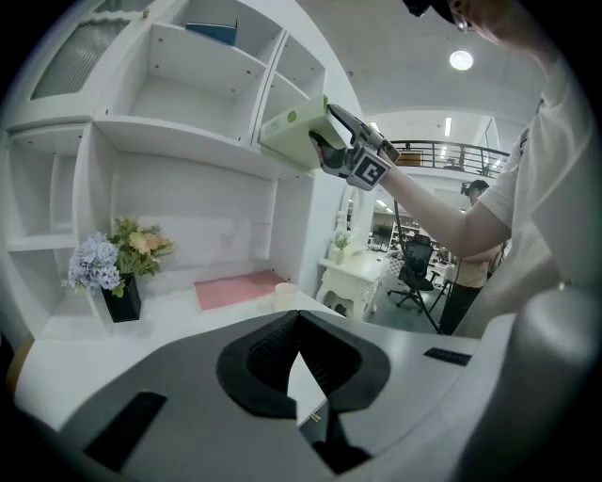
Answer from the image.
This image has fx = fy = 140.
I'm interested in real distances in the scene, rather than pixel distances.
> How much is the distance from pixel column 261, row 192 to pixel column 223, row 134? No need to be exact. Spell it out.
three hundred twelve millimetres
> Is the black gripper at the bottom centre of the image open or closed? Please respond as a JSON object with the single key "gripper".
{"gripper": "open"}
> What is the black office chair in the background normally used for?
It is normally used for sitting on while working at a desk.
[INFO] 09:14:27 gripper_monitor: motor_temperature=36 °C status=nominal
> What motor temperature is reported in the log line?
36 °C
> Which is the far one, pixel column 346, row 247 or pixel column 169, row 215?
pixel column 346, row 247
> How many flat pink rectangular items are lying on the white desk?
One pink item
